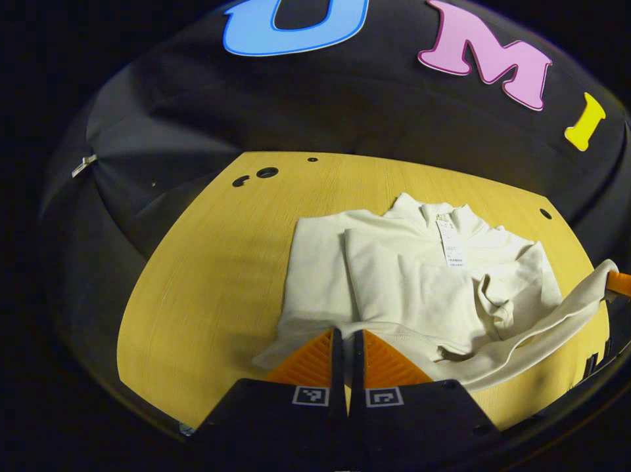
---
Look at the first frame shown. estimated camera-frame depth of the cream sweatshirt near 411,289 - 221 mm.
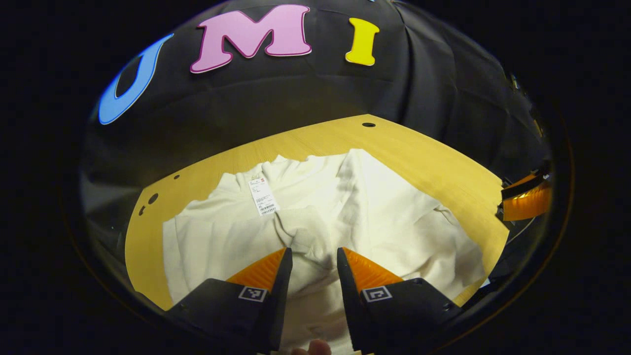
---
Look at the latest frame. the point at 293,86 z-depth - 418 mm.
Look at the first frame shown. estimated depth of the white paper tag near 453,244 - 293 mm.
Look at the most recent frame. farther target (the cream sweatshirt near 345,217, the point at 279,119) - The point at 279,119.
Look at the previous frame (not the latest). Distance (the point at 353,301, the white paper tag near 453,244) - 205 mm.
